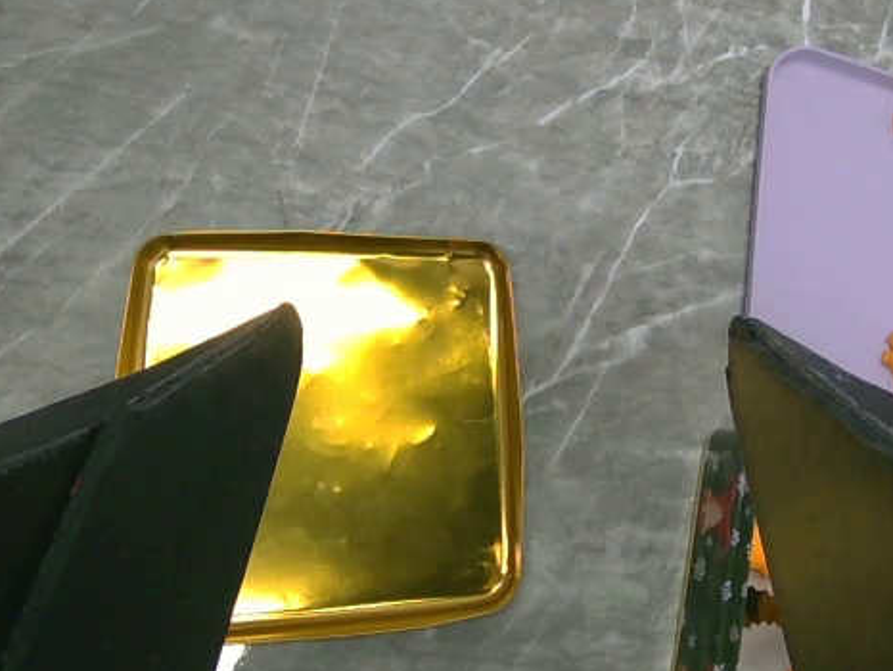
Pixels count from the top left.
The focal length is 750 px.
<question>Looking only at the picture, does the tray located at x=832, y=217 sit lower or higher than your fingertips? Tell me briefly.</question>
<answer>In the picture, the tray located at x=832, y=217 appears higher than the fingertips.</answer>
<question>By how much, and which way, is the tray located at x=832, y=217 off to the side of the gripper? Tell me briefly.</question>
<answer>181mm right, approximately.</answer>
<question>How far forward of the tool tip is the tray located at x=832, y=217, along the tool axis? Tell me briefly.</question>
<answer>I'd say 223mm.</answer>
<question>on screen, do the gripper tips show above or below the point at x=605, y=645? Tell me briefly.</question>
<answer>In the picture, the gripper tips are above the point at x=605, y=645.</answer>
